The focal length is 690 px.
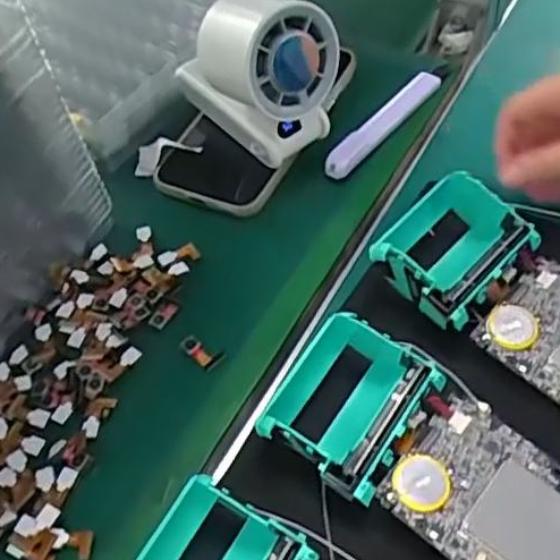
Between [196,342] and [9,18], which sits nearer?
[9,18]

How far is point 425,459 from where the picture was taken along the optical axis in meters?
0.300

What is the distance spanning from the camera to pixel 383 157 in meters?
0.433

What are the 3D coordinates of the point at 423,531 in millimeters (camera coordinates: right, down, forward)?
(60, 106, 285)

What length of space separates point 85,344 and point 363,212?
0.585 feet

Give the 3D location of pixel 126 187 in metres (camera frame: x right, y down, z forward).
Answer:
(-0.098, -0.059, 0.445)

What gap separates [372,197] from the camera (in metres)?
0.424

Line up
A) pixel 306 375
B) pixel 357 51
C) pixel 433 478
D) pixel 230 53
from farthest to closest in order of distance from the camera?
pixel 357 51 > pixel 230 53 > pixel 306 375 > pixel 433 478

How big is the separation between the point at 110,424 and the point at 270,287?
0.111m

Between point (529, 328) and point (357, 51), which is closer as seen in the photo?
point (529, 328)

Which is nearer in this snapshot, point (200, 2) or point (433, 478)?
point (433, 478)

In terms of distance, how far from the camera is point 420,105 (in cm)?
45.3

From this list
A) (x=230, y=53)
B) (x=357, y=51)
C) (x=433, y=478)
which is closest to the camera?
(x=433, y=478)

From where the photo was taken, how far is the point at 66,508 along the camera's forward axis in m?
0.315

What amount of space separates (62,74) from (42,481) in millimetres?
278

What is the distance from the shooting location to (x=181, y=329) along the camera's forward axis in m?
0.370

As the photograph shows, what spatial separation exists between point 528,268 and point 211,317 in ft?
0.563

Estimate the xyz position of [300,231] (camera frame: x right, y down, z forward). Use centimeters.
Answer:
(1.2, -2.8, 40.0)

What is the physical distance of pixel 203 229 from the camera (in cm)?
41.2

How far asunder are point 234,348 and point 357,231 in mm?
107

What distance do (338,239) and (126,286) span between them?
123 mm

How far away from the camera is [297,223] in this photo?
0.404m

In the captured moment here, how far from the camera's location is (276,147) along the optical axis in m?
0.409
